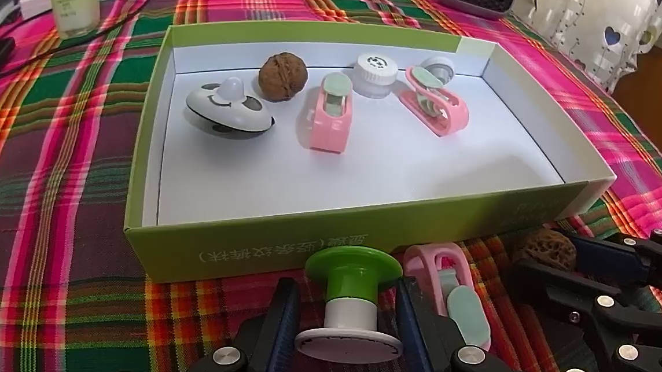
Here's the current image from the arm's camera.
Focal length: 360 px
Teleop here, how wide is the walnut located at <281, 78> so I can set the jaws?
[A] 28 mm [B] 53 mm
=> A
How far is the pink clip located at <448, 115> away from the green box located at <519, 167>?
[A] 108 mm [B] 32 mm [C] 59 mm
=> C
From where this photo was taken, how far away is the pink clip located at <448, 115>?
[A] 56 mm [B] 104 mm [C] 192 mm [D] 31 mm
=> C
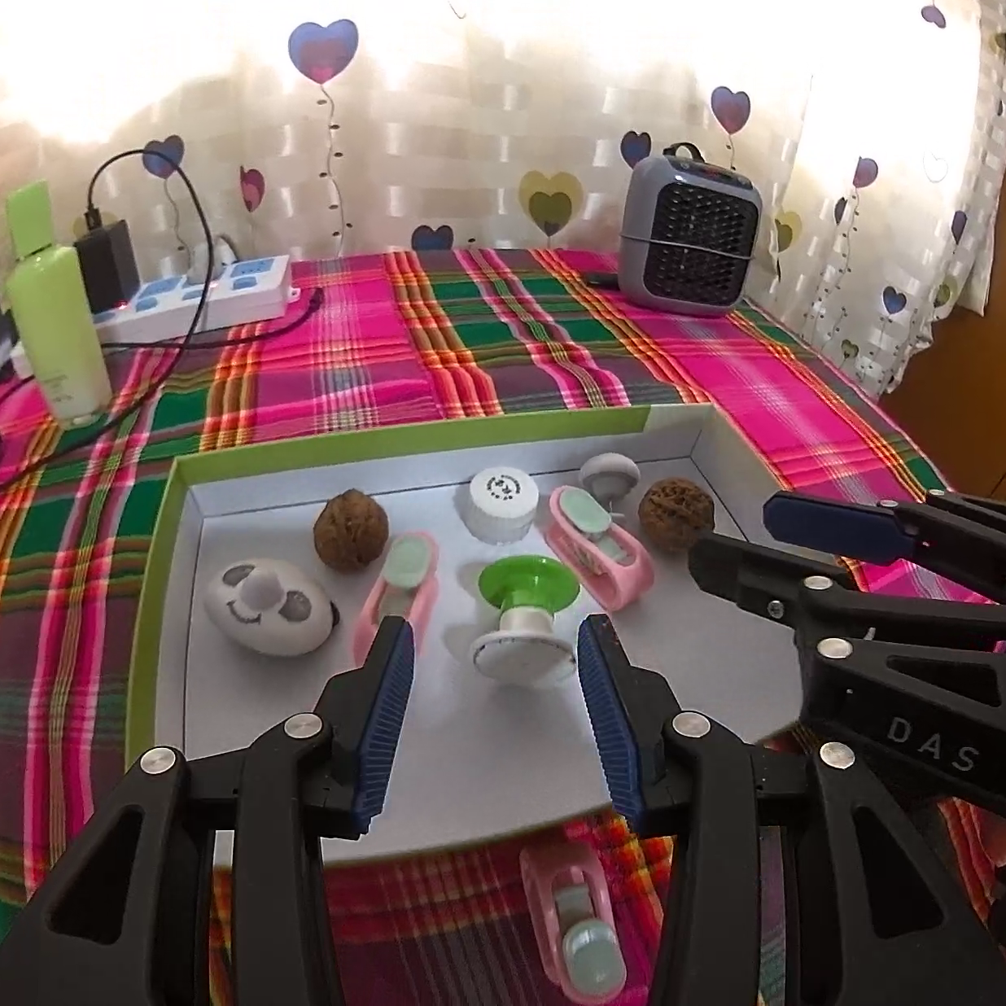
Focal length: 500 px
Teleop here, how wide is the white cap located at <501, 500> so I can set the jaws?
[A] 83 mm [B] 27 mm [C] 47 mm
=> B
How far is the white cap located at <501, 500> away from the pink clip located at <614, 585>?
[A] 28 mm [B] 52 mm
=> B
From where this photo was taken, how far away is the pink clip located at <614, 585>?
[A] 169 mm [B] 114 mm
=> A
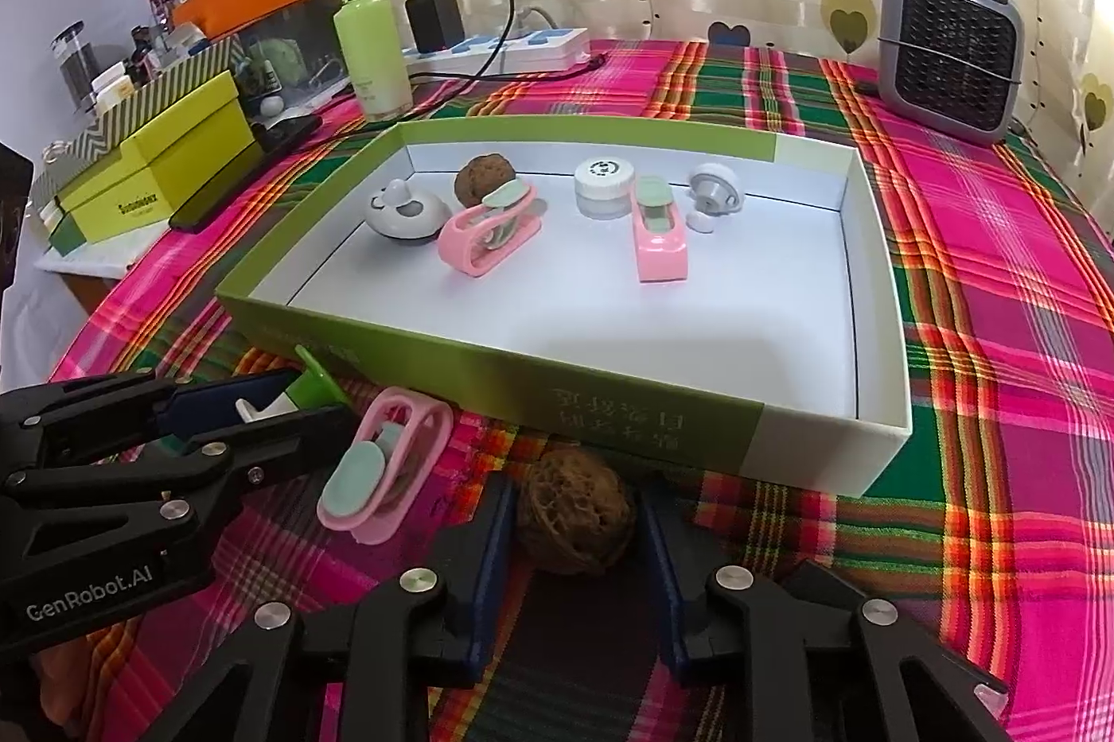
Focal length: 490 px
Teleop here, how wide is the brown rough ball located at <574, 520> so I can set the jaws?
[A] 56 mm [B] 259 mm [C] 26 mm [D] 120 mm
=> C
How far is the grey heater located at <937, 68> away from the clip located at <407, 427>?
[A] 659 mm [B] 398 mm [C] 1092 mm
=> B
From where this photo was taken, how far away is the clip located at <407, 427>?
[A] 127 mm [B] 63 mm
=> A
